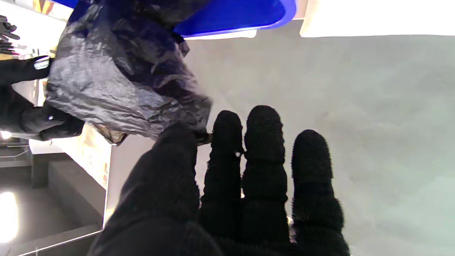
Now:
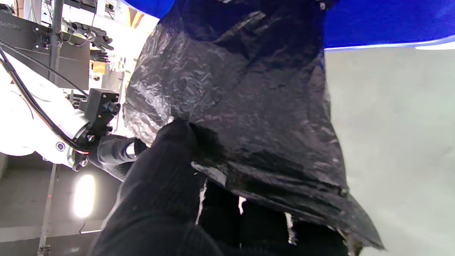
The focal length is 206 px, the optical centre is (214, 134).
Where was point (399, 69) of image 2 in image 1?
[291, 54]
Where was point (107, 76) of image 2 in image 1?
hidden
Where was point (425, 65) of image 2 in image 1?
[308, 50]
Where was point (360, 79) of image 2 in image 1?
[266, 63]
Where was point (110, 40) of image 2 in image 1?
[14, 28]
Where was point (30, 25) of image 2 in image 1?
out of view
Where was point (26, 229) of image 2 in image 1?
out of view
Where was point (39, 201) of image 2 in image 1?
out of view
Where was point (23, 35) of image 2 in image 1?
out of view
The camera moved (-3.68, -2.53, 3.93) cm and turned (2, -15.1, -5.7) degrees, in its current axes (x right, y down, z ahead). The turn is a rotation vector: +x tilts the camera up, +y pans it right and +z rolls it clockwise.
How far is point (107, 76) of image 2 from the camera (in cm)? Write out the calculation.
In image 1: hidden, so can't triangulate
Depth: about 347.4 cm
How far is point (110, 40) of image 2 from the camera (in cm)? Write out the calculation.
In image 1: (14, 28)
Lens distortion: too large to triangulate
Depth: about 155.4 cm
